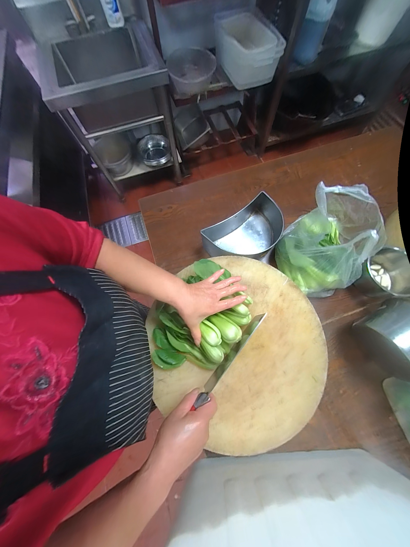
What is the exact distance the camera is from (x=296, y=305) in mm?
419

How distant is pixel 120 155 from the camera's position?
124.8 cm

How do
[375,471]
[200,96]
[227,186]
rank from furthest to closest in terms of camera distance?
[200,96], [227,186], [375,471]

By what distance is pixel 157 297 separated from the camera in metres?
0.319

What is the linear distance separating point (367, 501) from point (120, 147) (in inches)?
69.20

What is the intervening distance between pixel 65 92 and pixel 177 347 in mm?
1210

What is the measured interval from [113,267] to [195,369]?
0.272m

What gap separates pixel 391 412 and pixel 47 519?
0.635 metres

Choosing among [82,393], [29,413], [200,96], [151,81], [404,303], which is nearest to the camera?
[29,413]

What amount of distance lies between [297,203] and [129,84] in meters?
0.960

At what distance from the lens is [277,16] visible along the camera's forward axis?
1.013 meters

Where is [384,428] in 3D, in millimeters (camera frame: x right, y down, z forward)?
(416, 359, 410)

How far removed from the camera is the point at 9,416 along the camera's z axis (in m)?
0.130

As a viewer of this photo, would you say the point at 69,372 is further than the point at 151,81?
No

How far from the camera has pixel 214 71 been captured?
3.092ft

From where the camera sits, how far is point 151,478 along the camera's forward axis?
8.87 inches

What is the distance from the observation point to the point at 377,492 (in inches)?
11.23

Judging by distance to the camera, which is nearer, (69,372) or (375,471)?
(69,372)

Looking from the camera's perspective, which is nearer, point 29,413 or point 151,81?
point 29,413

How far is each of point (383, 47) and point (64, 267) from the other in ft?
7.542

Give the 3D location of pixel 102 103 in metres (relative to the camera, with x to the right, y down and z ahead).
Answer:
(-0.500, -0.829, 0.861)

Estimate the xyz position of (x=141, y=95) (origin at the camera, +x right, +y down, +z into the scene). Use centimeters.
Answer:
(-31.7, -88.2, 87.9)

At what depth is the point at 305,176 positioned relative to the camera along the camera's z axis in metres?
0.649
